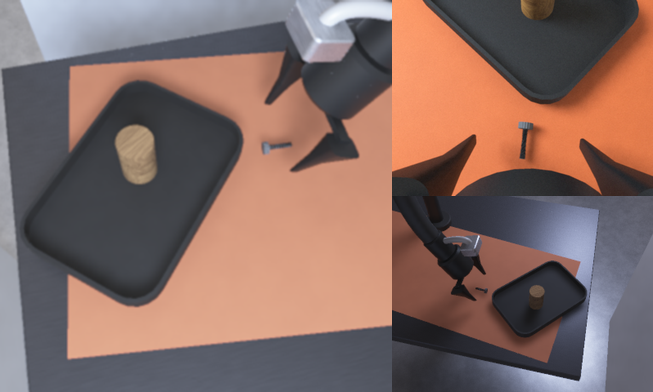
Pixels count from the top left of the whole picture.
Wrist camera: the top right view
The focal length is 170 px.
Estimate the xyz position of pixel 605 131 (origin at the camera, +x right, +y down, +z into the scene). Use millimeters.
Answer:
(82, 34, 164)

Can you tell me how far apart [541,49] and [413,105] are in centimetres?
15.2

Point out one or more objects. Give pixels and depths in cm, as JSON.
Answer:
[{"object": "bolt", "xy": [525, 128], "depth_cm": 15.3}]

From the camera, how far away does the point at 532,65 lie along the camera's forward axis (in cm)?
18.1

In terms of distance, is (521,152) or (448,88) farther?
(448,88)

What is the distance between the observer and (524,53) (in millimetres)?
185

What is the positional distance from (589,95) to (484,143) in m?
0.118

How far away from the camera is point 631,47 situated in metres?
0.186

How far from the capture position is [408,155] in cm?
16.4

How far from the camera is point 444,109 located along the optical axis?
0.573ft

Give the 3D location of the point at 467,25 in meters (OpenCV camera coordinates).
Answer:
(-0.065, -0.086, 0.197)

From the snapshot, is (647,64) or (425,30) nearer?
(647,64)

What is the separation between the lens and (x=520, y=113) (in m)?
0.171

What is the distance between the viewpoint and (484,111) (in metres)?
0.173

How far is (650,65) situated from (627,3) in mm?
74

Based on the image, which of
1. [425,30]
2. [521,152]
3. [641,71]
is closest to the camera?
[521,152]

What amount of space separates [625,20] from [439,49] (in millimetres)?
218

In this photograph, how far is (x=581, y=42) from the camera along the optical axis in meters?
0.186
